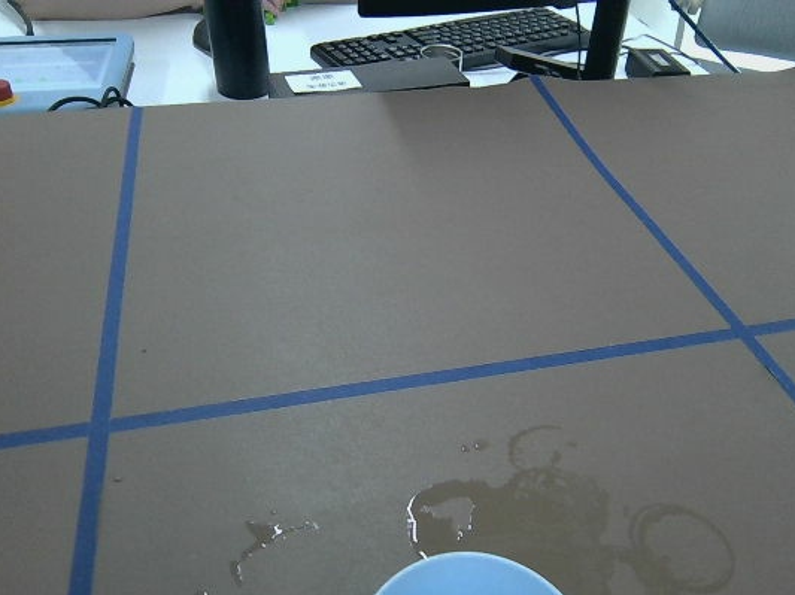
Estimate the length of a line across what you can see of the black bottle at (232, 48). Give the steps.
True span ≈ 6.7 cm
Opposite edges: (212, 51), (266, 45)
Apparent span = √((266 − 212)² + (51 − 45)²) = 54 px
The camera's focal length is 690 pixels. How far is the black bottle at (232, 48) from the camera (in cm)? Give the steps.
Distance from the camera = focal length × true span / apparent span = 690 × 6.7 / 54 = 85.6 cm
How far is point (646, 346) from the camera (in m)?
0.443
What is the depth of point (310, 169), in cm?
58.1
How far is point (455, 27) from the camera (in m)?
1.073
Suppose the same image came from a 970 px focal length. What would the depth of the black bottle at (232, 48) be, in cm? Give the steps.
Distance from the camera = focal length × true span / apparent span = 970 × 6.7 / 54 = 120.4 cm
